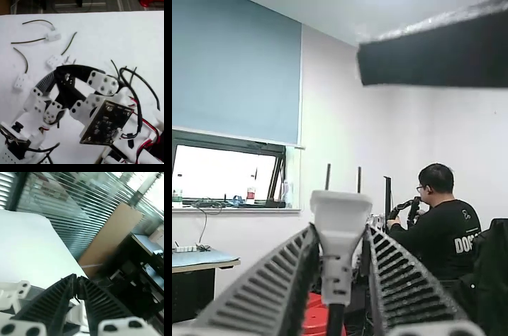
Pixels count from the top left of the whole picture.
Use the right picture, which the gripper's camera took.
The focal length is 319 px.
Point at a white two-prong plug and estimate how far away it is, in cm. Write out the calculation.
Pixel: (340, 212)
Edges: (331, 303), (342, 192)
Apparent size = √((342 - 331)² + (303 - 192)²) = 112 px
True size ≈ 4.1 cm
Depth = focal length × true size / apparent size = 319 × 4.1 / 112 = 11.7 cm
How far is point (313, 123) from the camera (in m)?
2.428
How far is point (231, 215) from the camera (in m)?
2.075
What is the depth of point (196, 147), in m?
1.990
